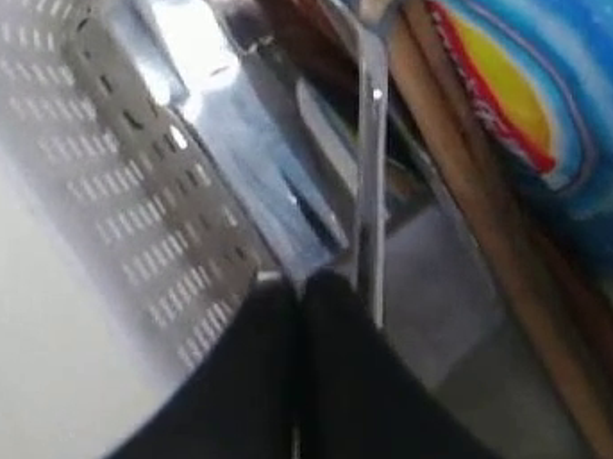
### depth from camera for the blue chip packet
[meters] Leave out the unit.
0.146

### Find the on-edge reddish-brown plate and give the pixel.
not found

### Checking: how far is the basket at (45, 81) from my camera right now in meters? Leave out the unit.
0.188

